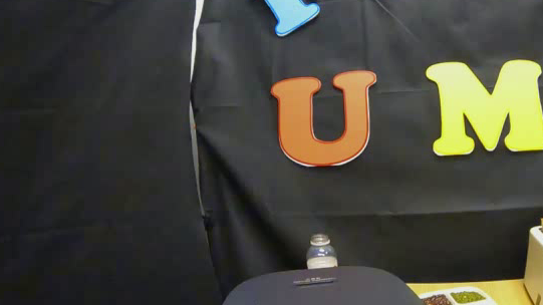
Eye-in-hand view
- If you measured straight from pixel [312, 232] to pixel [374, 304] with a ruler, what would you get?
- Roughly 23.3 inches in a straight line.
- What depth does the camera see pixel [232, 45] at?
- 39.5 inches from the camera.
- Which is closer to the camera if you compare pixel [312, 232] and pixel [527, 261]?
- Should be pixel [527, 261].
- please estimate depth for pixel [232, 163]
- It's roughly 37.8 inches from the lens.
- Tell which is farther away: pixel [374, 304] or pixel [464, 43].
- Pixel [464, 43] sits farther back.
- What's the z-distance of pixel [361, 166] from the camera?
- 31.5 inches or so.
